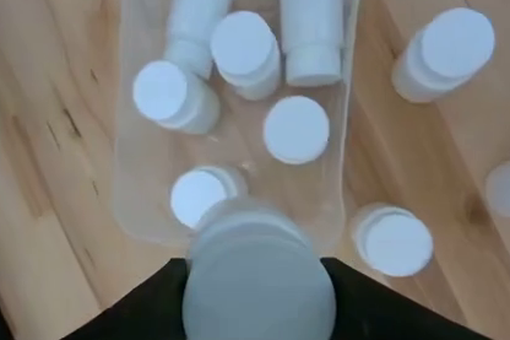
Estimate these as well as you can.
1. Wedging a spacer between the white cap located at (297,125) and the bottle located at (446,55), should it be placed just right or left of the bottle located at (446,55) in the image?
left
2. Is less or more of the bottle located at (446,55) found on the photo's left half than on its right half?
less
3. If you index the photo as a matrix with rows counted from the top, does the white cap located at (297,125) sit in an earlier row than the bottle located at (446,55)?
no
